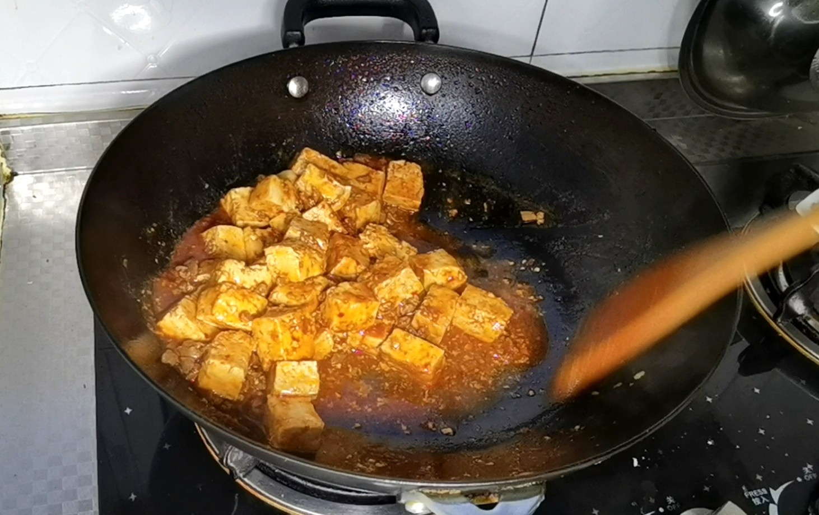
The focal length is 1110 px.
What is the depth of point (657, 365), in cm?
67.1
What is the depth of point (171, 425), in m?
0.66
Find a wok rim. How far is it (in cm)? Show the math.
Position in the image: (364, 477)
Opposite edges: (79, 271), (733, 330)
Size in pixels = √((733 - 79)² + (330 - 271)²) = 657 px
Real size ≈ 33.0 cm
Distance = focal length × real size / size in pixels = 1110 × 33.0 / 657 = 55.8 cm
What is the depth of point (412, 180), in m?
0.77
